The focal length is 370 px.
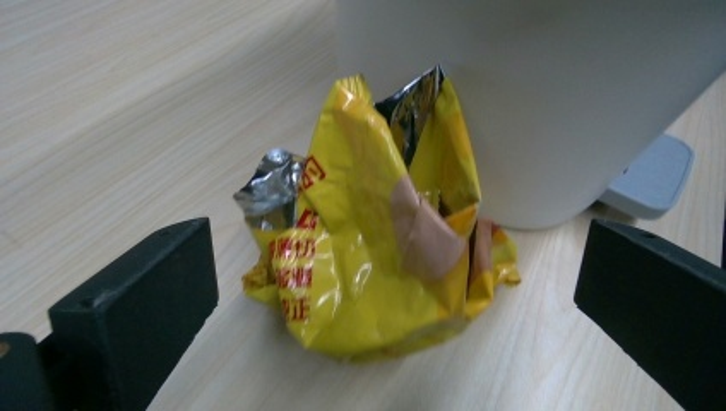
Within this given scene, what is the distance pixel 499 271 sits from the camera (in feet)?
0.558

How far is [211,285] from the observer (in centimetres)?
8.3

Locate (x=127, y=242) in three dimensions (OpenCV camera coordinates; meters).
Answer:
(-0.126, 0.019, 0.197)

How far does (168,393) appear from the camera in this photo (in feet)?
0.514

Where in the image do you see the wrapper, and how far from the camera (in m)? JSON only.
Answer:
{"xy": [377, 249], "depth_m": 0.127}

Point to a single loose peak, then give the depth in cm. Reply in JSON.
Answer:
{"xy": [423, 103], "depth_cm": 15.4}

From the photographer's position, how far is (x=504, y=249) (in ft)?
0.554

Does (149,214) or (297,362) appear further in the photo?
(149,214)

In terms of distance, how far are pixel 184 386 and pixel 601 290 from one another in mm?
162

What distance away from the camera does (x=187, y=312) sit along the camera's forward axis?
7.4cm

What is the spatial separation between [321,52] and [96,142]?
181 mm

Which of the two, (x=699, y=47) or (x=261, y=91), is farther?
(x=261, y=91)

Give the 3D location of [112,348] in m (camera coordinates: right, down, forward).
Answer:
(-0.037, 0.021, 0.054)

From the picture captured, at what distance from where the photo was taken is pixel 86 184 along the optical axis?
0.219 meters

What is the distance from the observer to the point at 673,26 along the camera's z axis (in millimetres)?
113

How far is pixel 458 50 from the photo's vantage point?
14.8 centimetres

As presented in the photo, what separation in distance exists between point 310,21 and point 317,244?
0.283 m

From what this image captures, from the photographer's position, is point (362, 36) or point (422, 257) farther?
point (362, 36)

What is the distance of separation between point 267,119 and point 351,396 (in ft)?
0.610
